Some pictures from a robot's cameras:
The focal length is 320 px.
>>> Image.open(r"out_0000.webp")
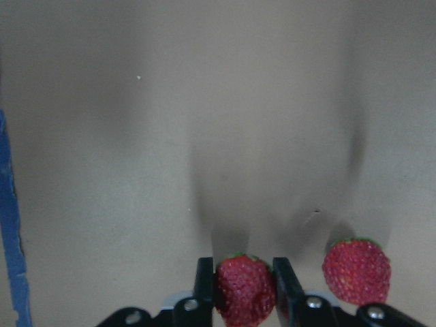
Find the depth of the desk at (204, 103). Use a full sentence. The range from the camera to the desk at (204, 103) is 5.6 in.
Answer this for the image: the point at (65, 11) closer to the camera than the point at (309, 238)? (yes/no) Yes.
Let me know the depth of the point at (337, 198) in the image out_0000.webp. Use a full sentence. From the lens, the point at (337, 198) in the image out_0000.webp is about 6.3 in away.
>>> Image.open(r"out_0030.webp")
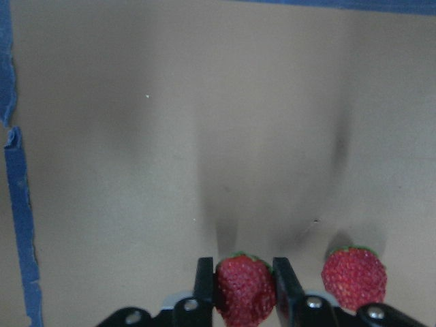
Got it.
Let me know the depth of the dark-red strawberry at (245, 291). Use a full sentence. The depth of the dark-red strawberry at (245, 291) is 5.4 in.
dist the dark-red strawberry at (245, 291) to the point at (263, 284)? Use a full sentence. Taking depth into account, the dark-red strawberry at (245, 291) and the point at (263, 284) are 0.4 in apart.
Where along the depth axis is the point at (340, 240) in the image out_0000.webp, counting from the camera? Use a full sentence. The distance between the lens and the point at (340, 240) in the image out_0000.webp is 6.5 in.
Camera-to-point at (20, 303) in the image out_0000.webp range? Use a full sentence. The z-distance from the camera to the point at (20, 303) in the image out_0000.webp is 6.6 in.
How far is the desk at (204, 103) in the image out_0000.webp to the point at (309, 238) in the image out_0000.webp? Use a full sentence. The vector from the desk at (204, 103) in the image out_0000.webp to the point at (309, 238) in the image out_0000.webp has a length of 3.5 in.
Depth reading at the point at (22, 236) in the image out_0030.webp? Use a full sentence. From the look of it, the point at (22, 236) in the image out_0030.webp is 6.4 in from the camera.
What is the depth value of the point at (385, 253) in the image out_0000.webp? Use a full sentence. Along the camera's viewing axis, the point at (385, 253) in the image out_0000.webp is 6.7 in out.
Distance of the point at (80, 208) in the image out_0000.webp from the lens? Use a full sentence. The camera's distance to the point at (80, 208) in the image out_0000.webp comes out to 6.0 in.
